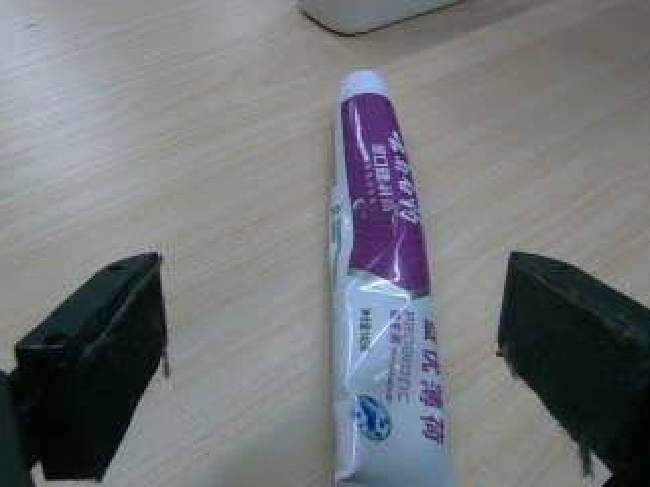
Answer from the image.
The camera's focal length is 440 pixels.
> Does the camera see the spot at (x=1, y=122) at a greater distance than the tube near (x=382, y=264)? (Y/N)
Y
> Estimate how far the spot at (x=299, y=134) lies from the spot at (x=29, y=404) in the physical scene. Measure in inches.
As the crow flies, the spot at (x=29, y=404) to the spot at (x=299, y=134) is 7.7 inches.
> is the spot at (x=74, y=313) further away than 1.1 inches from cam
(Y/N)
Y
